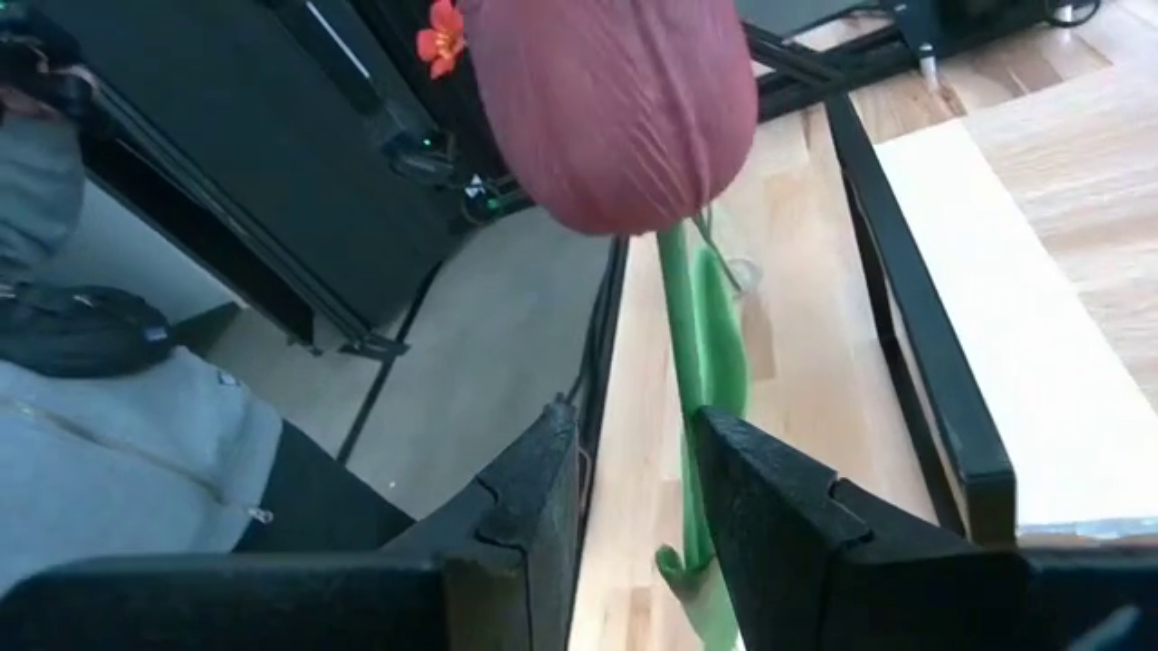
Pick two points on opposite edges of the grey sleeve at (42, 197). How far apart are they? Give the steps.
Real size ~ 15.1 cm
Edge pixels: (42, 120), (42, 261)
Apparent size = 261 - 120 = 141 px
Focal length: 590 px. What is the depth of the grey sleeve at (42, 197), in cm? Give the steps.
Distance = focal length * real size / apparent size = 590 * 15.1 / 141 = 63.2 cm
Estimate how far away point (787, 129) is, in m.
0.602
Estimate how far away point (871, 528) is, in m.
0.061
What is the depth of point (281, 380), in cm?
258.3
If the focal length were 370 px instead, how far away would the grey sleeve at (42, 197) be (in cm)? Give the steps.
Distance = focal length * real size / apparent size = 370 * 15.1 / 141 = 39.6 cm
